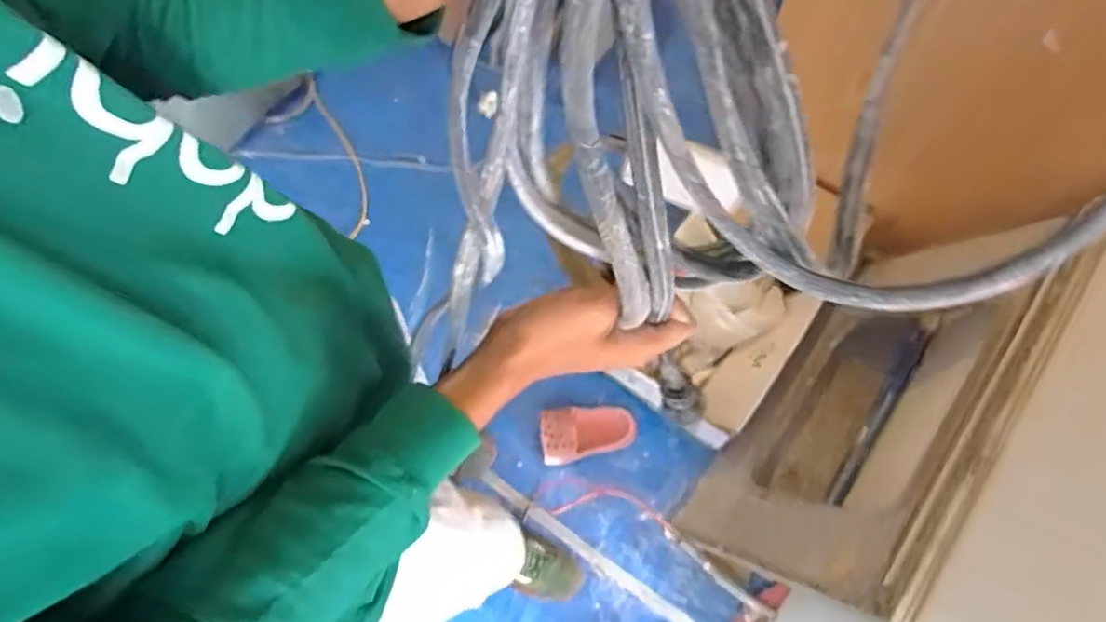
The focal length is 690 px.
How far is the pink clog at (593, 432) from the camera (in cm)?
143.1
